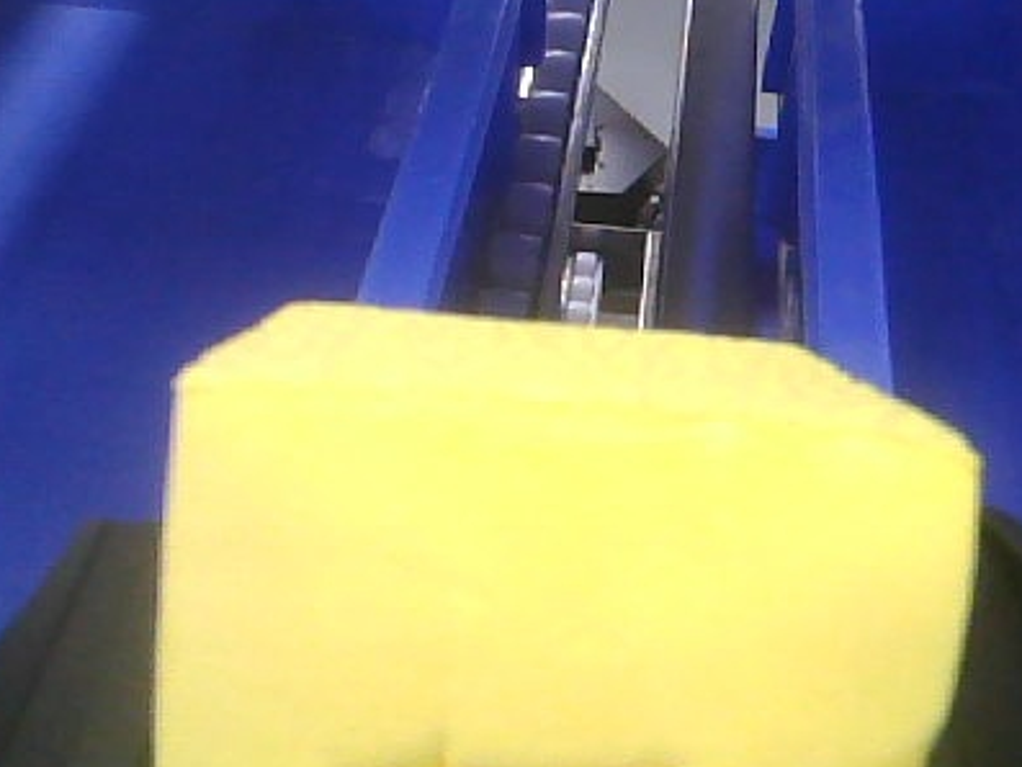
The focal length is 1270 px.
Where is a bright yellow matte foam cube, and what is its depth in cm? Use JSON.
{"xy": [559, 621], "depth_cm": 7.6}
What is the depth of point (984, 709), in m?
0.089
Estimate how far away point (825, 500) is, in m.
0.077
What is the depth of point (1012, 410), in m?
0.517
